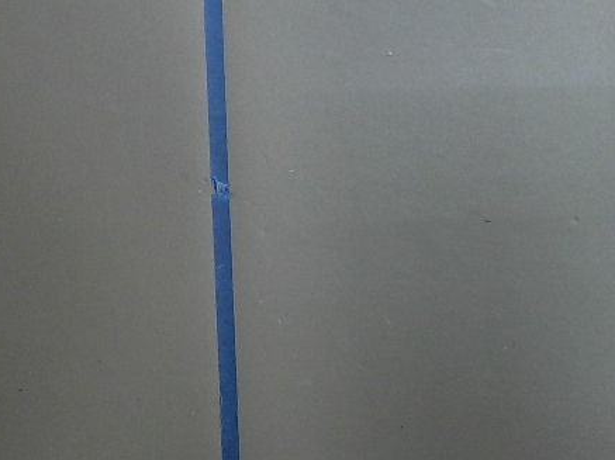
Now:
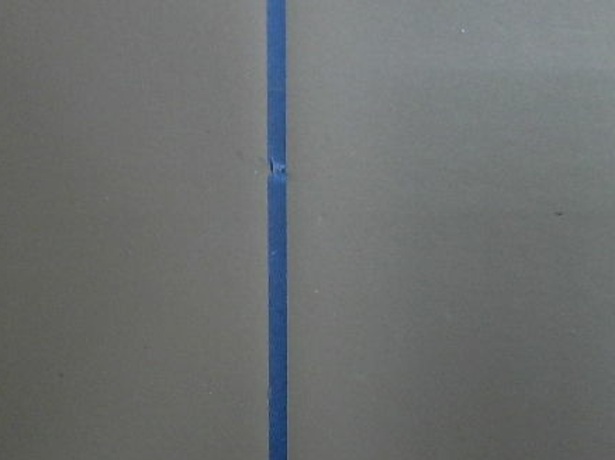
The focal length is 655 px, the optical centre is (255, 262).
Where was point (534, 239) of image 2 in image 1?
[465, 246]
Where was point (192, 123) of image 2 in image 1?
[138, 146]
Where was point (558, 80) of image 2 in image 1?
[481, 97]
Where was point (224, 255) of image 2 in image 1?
[173, 270]
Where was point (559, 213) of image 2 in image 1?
[488, 220]
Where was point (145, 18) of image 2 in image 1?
[91, 51]
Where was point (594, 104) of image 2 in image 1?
[516, 118]
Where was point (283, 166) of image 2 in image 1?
[226, 185]
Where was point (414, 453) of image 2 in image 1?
[361, 453]
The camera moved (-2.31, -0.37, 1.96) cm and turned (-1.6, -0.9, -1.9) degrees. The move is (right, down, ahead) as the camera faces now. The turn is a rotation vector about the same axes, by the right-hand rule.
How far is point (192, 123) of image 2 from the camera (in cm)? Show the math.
Match in image 1: (138, 146)
Lens distortion: small
Without the rotation = (138, 146) rotated by (1.6, 0.9, 1.9) degrees = (152, 124)
Parallax in x = 152 − 192 = -40 px
Pixels from centre = 152 − 255 = -103 px
Depth = (focal length × move right − pixels from centre × move ahead) ÷ parallax = (655 × (-2.31) − (-103) × 1.96) ÷ (-40) = (-1513.05 − (-201.88)) ÷ (-40) = -1311.17 ÷ (-40) = 32.8 cm
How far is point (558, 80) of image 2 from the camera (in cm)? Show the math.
Match in image 1: (481, 97)
Lens distortion: small
Without the rotation = (481, 97) rotated by (1.6, 0.9, 1.9) degrees = (500, 84)
Parallax in x = 500 − 558 = -58 px
Pixels from centre = 500 − 255 = 245 px
Depth = (focal length × move right − pixels from centre × move ahead) ÷ parallax = (655 × (-2.31) − 245 × 1.96) ÷ (-58) = (-1513.05 − 480.2) ÷ (-58) = -1993.25 ÷ (-58) = 34.4 cm
